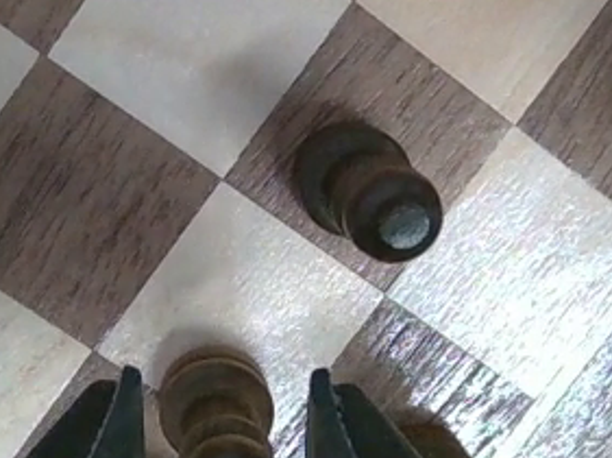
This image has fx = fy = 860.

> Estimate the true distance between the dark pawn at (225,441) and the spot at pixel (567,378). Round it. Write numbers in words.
six centimetres
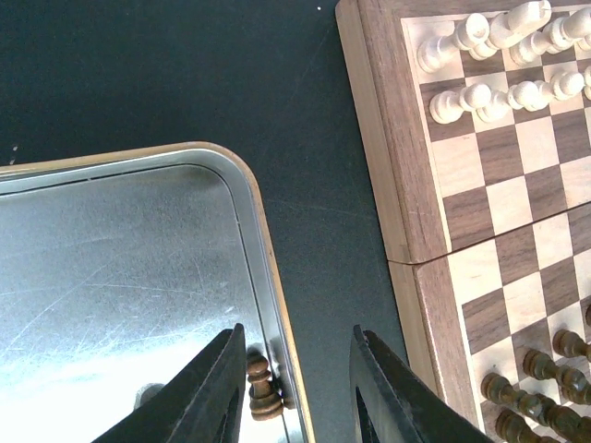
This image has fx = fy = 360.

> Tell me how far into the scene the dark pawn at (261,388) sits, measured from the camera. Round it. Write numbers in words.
seventeen centimetres
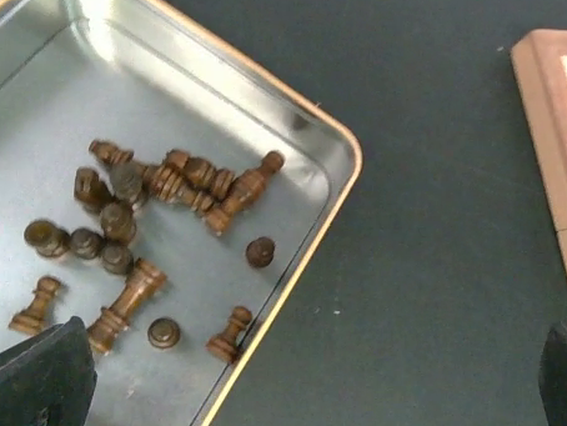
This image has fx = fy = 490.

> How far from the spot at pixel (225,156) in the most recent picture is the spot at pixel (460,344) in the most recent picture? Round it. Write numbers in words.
eighteen centimetres
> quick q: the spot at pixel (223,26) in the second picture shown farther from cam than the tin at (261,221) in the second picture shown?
yes
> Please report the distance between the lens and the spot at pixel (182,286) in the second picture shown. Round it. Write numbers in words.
seventeen centimetres
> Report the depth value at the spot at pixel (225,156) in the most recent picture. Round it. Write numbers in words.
twenty-eight centimetres
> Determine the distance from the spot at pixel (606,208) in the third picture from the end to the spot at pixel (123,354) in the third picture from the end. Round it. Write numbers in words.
seven centimetres
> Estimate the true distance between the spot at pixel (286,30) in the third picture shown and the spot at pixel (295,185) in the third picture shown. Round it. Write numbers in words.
eleven centimetres
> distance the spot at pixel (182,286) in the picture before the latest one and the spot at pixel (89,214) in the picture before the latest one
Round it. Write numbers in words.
five centimetres
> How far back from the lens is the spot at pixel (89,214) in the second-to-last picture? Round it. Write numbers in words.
fifteen centimetres
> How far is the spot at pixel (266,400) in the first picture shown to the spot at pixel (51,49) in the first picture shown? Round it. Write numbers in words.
six centimetres
